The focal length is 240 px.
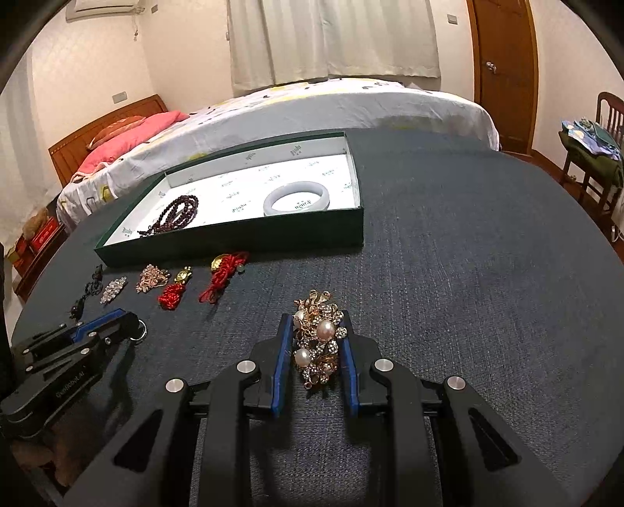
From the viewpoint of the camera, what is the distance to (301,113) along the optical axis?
507mm

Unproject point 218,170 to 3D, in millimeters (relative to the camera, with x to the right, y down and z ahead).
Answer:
(-159, -151, 352)

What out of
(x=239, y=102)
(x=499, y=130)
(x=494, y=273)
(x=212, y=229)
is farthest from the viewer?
(x=499, y=130)

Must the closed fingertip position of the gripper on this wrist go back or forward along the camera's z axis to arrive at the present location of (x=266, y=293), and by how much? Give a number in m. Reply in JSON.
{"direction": "forward", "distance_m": 0.038}

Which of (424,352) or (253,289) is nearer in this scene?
(424,352)

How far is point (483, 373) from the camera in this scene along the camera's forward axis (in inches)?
3.93

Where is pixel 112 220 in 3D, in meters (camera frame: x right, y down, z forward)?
(-0.411, -0.082, 0.348)

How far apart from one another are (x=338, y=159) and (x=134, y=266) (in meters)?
0.30

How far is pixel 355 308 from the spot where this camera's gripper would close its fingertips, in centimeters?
3.1

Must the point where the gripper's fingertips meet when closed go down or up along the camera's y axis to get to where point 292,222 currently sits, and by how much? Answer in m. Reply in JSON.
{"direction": "up", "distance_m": 0.065}

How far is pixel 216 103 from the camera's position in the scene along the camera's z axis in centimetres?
166.9

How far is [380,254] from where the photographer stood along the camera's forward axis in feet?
0.58

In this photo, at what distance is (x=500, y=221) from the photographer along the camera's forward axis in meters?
0.18

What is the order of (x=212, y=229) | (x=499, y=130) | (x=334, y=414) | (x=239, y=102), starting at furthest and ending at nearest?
(x=499, y=130), (x=239, y=102), (x=212, y=229), (x=334, y=414)

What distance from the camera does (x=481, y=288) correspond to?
0.14m

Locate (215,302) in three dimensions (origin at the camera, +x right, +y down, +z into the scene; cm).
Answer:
(-7.6, 3.1, 16.8)

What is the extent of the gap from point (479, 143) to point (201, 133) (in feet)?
2.38

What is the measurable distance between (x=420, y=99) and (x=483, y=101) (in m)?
1.78

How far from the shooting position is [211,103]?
5.449 ft

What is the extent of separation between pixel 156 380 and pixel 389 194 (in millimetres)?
267

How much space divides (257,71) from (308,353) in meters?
2.10

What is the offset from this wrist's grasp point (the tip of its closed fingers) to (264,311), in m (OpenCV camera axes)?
(-0.036, -0.003, 0.028)

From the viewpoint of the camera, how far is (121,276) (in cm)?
21.4

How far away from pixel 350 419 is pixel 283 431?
0.04 meters

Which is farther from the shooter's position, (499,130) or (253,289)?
(499,130)

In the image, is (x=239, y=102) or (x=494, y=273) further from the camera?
(x=239, y=102)

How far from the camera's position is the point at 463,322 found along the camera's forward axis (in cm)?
12.5
